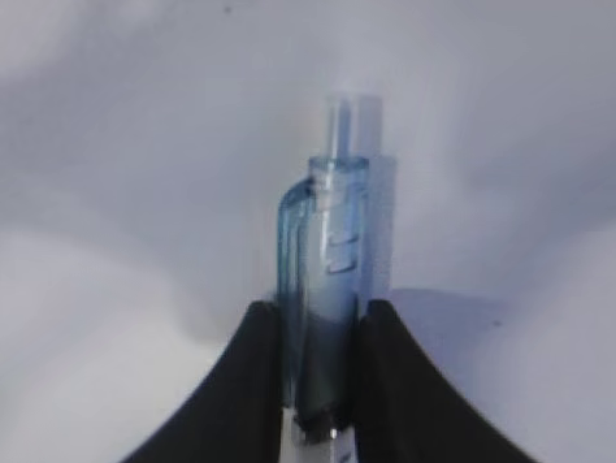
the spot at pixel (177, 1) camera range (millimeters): 112
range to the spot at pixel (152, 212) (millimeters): 122
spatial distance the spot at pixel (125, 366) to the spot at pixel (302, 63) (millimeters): 70
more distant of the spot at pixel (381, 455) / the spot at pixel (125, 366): spot at pixel (125, 366)
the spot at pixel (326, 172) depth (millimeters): 111
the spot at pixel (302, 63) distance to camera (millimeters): 114
